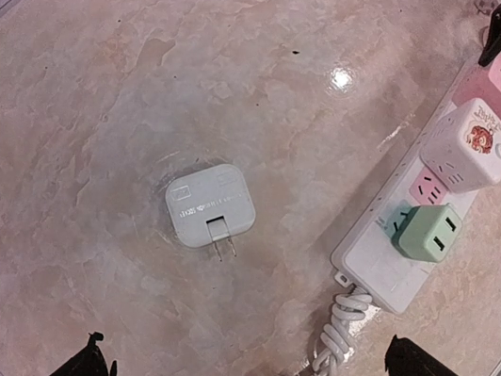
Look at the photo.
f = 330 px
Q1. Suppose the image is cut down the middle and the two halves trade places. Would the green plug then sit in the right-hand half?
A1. No

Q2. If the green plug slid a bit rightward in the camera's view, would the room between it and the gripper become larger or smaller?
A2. Larger

